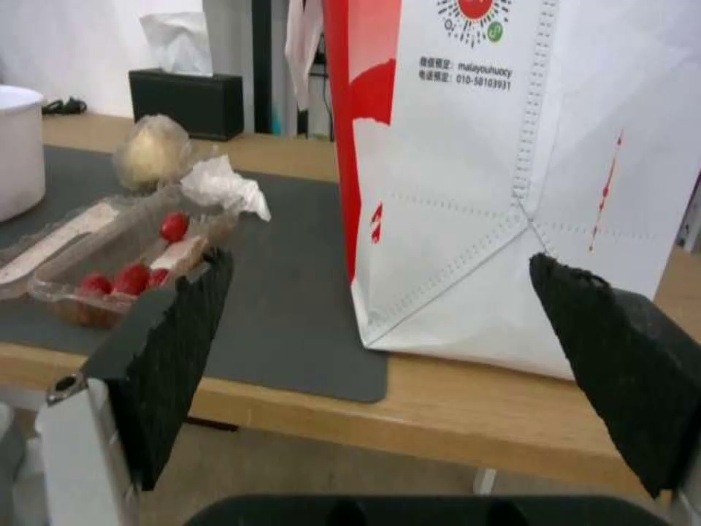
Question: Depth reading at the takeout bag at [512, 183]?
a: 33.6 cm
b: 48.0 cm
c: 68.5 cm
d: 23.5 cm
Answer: d

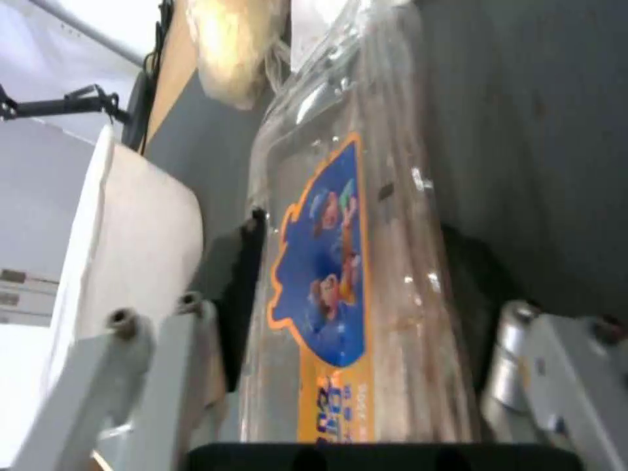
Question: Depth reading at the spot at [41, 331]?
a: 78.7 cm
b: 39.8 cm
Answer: a

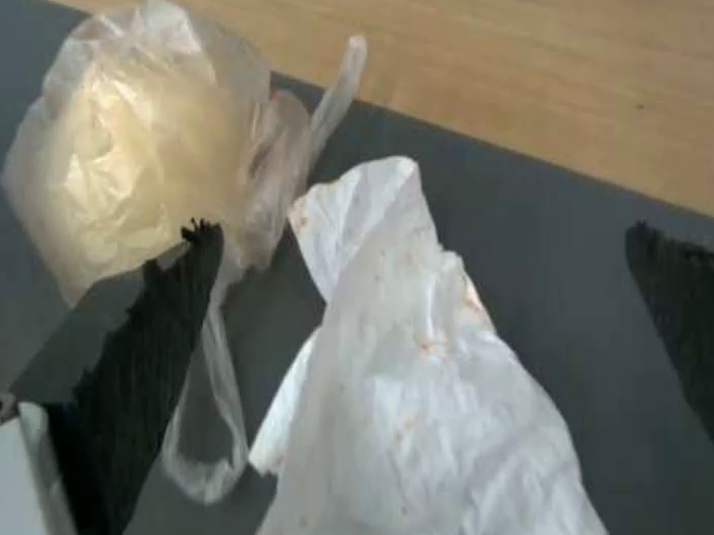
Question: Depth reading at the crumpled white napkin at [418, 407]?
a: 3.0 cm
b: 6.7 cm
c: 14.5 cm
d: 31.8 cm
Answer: c

